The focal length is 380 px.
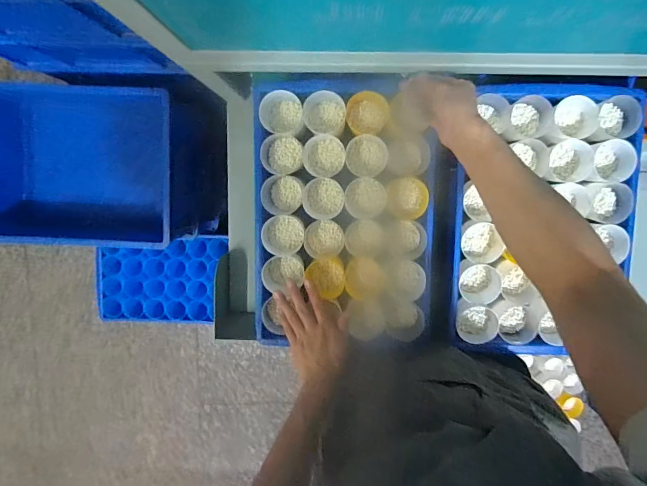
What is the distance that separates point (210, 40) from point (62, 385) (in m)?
1.600

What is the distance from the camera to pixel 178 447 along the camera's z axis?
1.516 metres

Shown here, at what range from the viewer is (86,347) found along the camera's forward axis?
4.731 ft

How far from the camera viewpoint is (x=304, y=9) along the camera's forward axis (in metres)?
0.349

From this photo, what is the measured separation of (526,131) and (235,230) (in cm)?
53.3

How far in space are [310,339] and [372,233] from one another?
0.191 m

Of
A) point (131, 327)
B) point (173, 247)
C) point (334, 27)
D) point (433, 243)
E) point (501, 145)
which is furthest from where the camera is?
point (131, 327)

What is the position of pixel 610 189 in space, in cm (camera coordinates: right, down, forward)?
(44.7, -8.4, 56.7)

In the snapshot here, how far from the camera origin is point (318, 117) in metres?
0.577

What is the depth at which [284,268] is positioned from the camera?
62.1 cm

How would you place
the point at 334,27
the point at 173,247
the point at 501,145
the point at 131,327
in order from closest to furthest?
the point at 334,27 → the point at 501,145 → the point at 173,247 → the point at 131,327

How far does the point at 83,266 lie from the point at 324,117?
45.09 inches

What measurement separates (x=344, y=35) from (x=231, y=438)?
152.7cm

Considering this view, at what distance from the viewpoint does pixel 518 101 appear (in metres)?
0.552

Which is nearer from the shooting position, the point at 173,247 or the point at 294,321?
the point at 294,321

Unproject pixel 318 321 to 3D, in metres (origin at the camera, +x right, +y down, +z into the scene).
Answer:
(-0.006, 0.118, 0.580)

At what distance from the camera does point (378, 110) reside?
0.565 m

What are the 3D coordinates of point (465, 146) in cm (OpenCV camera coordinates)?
(17.0, -11.6, 43.8)

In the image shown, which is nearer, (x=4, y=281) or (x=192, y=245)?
(x=192, y=245)

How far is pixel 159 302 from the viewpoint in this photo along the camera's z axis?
1.173 metres

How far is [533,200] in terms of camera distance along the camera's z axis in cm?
37.4

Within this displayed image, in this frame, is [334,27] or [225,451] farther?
[225,451]

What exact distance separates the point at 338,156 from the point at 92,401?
1.496m
